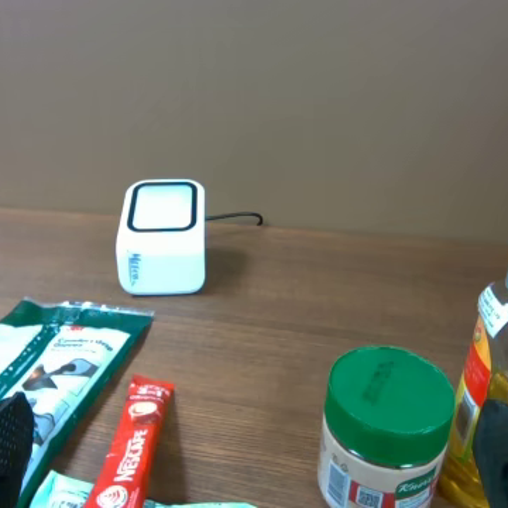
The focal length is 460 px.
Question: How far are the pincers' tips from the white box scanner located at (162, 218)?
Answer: about 40.1cm

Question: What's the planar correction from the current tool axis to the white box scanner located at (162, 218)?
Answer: 9.7cm to the left and 9.4cm down

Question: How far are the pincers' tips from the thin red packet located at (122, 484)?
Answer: about 18.2cm

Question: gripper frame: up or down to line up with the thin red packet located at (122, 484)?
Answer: down

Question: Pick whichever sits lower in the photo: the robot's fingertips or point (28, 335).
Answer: the robot's fingertips

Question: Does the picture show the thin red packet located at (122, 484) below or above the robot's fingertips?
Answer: below

